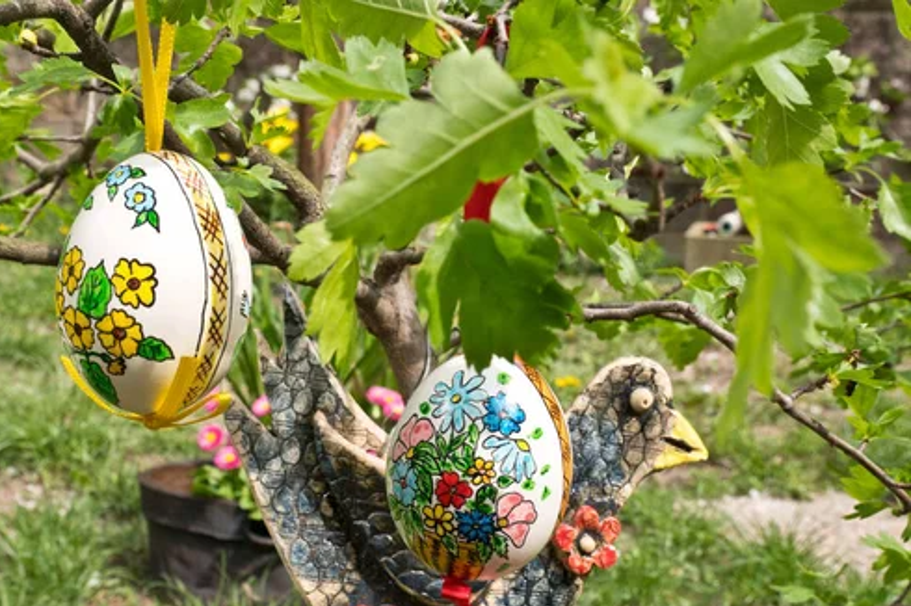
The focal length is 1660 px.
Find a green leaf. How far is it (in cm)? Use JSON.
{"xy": [791, 266], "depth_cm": 28.4}
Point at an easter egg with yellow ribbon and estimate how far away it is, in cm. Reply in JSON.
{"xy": [153, 290], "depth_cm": 42.9}
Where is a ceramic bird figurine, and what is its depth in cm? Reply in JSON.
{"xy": [369, 545], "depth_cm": 51.5}
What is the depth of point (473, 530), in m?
0.435
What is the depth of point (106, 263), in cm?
43.1
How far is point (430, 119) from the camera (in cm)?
29.9
